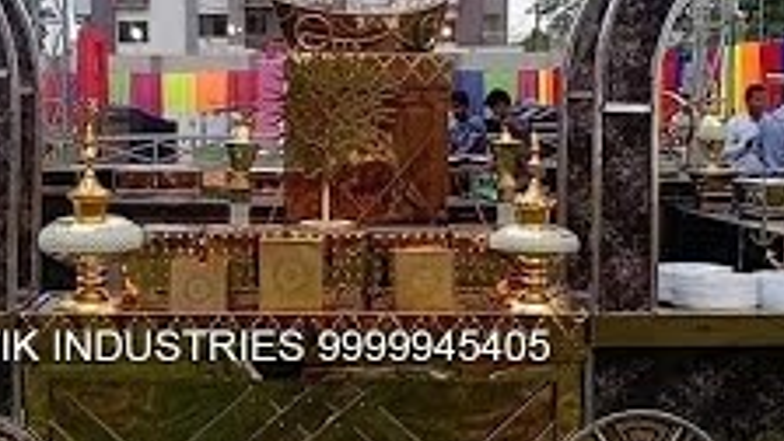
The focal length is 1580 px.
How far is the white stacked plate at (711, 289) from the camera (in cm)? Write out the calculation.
Opposite edges: (676, 290), (758, 292)
Real span ≈ 24.8 cm
Span in pixels = √((758 − 676)² + (292 − 290)²) = 82 px
Distance = focal length × real span ÷ span in pixels = 1580 × 24.8 ÷ 82 = 477.9 cm
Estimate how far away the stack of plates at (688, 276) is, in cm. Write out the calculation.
Opposite edges: (658, 272), (731, 272)
Real span ≈ 22.9 cm
Span in pixels = 731 − 658 = 73 px
Distance = focal length × real span ÷ span in pixels = 1580 × 22.9 ÷ 73 = 495.6 cm
